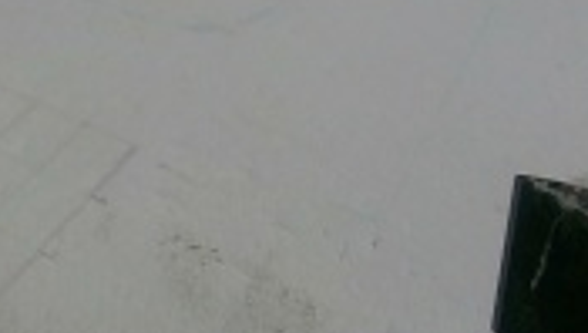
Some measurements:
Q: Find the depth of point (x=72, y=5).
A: Point (x=72, y=5) lies at roughly 0.271 m from the camera.
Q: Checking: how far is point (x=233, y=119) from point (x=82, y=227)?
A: The vector from point (x=233, y=119) to point (x=82, y=227) has a length of 0.064 m.
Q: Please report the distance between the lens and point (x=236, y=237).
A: The estimated depth of point (x=236, y=237) from the camera is 0.203 m.
